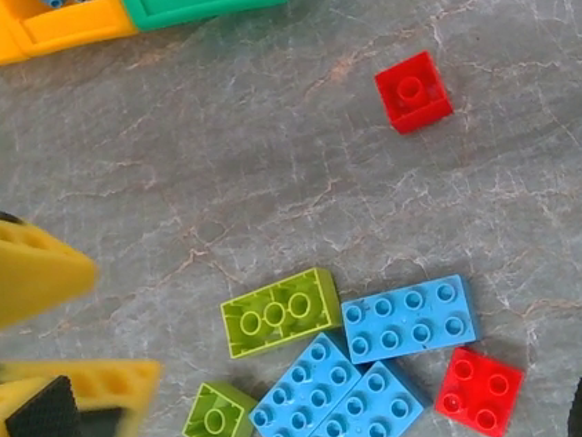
Depth estimate for the spot at pixel 275,305, please.
Answer: The camera is 30.1 centimetres from the spot at pixel 275,305.
How far do you reckon the spot at pixel 443,105 is from the spot at pixel 328,403?
Answer: approx 16.4 centimetres
The spot at pixel 237,263 from the spot at pixel 275,305, distance?
Answer: Around 5.0 centimetres, point to point.
Work out how far the spot at pixel 451,248 is from the camera's viewpoint.
Answer: I'd estimate 27.8 centimetres.
